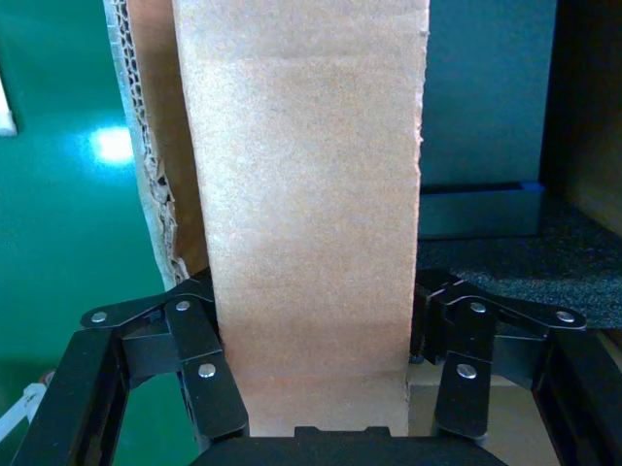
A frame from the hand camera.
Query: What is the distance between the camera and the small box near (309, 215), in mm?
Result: 107mm
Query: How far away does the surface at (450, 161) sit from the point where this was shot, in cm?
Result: 38.8cm
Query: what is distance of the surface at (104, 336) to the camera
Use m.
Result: 0.104m
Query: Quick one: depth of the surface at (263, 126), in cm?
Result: 9.9cm
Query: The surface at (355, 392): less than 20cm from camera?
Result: yes
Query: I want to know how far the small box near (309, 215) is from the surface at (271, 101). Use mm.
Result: 29mm
